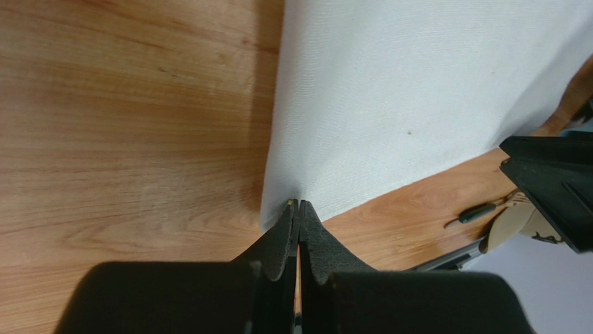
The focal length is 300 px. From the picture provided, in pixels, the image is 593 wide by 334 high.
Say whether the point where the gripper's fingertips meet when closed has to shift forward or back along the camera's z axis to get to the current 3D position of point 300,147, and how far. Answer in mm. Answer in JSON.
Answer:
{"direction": "back", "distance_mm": 21}

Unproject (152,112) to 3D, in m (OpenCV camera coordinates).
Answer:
(-0.044, -0.017, 0.089)

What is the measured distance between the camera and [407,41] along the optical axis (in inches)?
4.67

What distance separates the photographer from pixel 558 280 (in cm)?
72.0

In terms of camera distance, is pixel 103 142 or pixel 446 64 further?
pixel 446 64

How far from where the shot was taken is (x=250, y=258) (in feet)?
0.263

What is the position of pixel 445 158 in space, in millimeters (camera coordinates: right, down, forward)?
(105, -8, 217)

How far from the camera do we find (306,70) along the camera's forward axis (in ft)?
0.340

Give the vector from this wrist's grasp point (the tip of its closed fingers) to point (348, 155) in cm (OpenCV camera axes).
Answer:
(2.5, -2.6, 0.3)

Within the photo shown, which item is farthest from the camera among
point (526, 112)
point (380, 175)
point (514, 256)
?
point (514, 256)

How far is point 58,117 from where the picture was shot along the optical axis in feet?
0.252

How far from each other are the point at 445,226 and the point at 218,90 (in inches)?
14.33

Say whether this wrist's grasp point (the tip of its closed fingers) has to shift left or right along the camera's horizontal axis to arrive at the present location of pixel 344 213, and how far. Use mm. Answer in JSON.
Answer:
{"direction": "right", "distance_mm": 30}

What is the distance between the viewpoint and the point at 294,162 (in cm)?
13.3

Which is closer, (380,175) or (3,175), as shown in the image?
(3,175)

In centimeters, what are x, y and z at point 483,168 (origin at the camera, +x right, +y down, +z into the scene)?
(17.9, -0.2, 29.4)

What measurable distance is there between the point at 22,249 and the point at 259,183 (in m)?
0.085

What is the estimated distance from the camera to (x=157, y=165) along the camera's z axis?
0.102 metres

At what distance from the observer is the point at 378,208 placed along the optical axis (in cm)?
22.7

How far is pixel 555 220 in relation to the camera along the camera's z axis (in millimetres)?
223

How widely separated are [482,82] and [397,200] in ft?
0.336

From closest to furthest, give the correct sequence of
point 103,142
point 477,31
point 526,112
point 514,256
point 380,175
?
point 103,142 < point 477,31 < point 380,175 < point 526,112 < point 514,256

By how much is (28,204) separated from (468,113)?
0.215 m

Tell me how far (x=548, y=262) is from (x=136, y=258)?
0.939 m

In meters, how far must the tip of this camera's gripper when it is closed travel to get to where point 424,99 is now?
0.084

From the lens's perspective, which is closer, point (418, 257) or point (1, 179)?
point (1, 179)

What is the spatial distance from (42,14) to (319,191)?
0.406 ft
